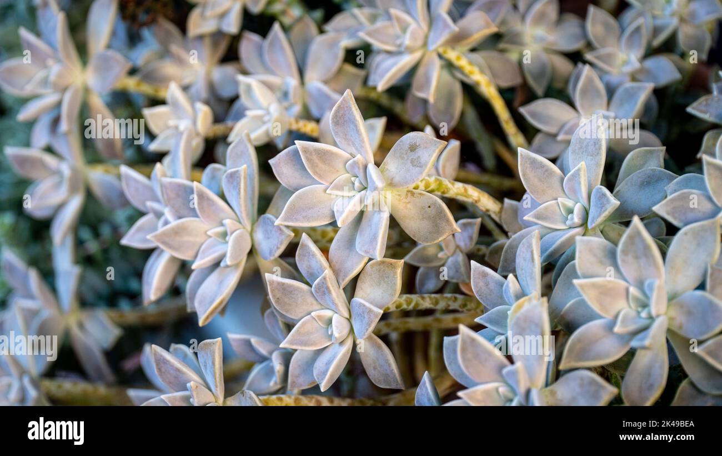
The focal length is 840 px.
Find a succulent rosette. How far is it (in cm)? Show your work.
Location: (361, 190)
Endpoints: (271, 160), (455, 224)
Size in pixels = √((455 − 271)² + (224 − 160)²) = 195 px
True size ≈ 8.5 cm
Distance = focal length × true size / size in pixels = 840 × 8.5 / 195 = 36.6 cm
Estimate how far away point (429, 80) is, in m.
0.426
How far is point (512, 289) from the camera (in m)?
0.346
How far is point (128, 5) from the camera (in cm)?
49.9
